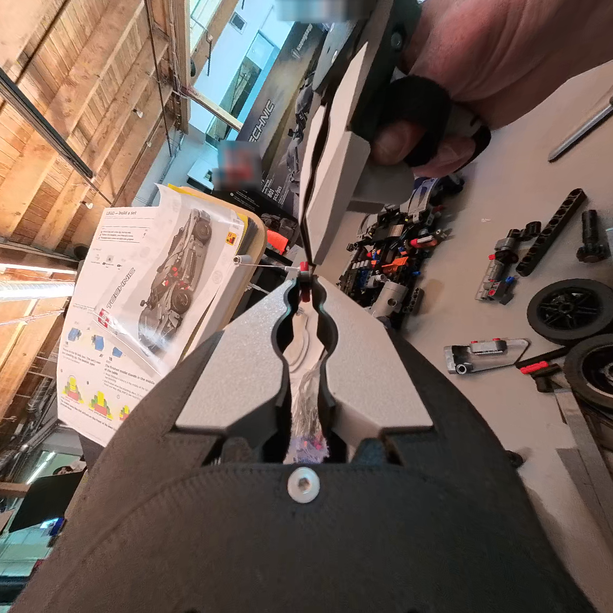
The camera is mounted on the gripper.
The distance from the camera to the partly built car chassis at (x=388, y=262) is 327 mm.
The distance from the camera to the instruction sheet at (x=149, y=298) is 397 mm.
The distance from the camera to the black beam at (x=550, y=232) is 199 mm.
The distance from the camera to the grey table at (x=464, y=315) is 234 mm.
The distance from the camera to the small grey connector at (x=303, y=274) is 137 mm.
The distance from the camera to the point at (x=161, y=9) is 4390 mm.
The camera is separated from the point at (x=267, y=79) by 515 mm.
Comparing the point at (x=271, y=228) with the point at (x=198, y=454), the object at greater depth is the point at (x=271, y=228).
